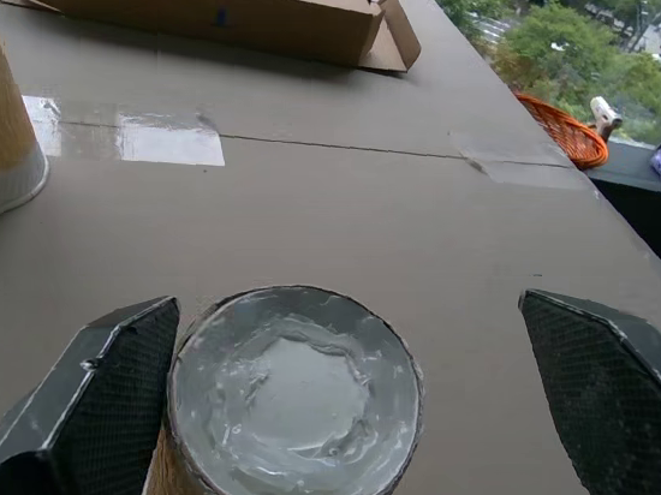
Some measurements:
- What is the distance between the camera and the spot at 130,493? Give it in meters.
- 0.075m.
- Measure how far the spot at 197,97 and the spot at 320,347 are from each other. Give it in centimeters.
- 27.5cm.
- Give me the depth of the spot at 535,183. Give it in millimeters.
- 370mm.
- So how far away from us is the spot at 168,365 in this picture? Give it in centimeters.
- 9.2cm.
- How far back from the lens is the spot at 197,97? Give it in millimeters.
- 318mm.
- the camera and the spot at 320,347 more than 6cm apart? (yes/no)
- Yes.
